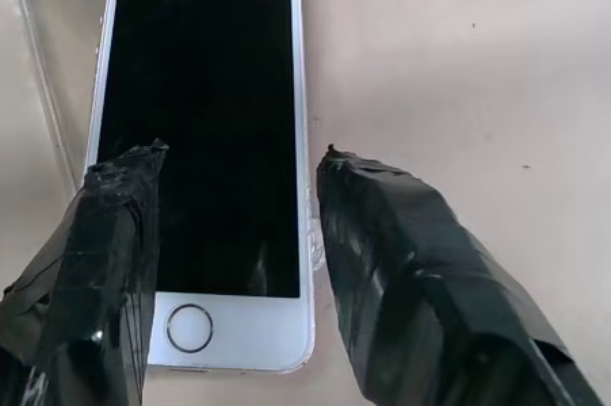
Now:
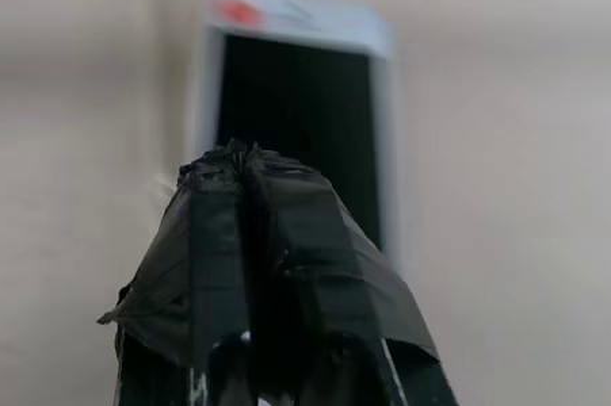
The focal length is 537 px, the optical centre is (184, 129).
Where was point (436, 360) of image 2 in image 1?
on the gripper
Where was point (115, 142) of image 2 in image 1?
hidden
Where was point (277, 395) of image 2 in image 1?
on the gripper
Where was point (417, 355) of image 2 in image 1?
on the gripper
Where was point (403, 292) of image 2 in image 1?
on the gripper
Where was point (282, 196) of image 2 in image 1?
on the gripper
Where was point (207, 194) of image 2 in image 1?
on the gripper
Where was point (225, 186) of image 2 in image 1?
on the gripper
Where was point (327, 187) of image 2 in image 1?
on the gripper
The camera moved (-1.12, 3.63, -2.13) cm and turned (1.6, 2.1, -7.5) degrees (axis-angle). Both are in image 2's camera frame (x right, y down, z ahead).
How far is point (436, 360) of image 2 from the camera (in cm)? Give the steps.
Match in image 1: it moves with the camera, so can't triangulate
Estimated depth: about 5.9 cm
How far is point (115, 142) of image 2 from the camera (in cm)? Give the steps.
Match in image 1: hidden, so can't triangulate
Estimated depth: about 15.5 cm
